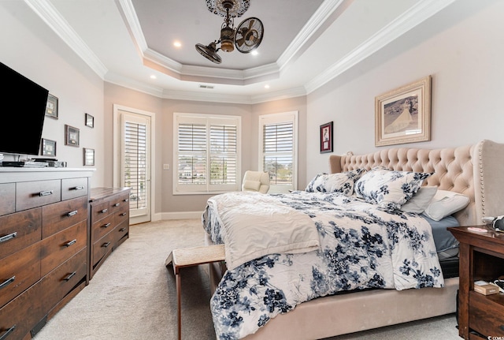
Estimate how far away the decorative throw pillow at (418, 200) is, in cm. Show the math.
Edges: (408, 212), (436, 186)
Actual size ≈ 31.8 cm
Size in the image = √((436 − 408)² + (212 − 186)²) = 38 px
Focal length ≈ 230 px
Depth = focal length × actual size ÷ size in the image = 230 × 31.8 ÷ 38 = 192.5 cm
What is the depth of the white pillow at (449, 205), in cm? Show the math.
Edges: (423, 214), (469, 198)
Actual size ≈ 39.1 cm
Size in the image = √((469 − 423)² + (214 − 198)²) = 49 px
Depth = focal length × actual size ÷ size in the image = 230 × 39.1 ÷ 49 = 183.5 cm
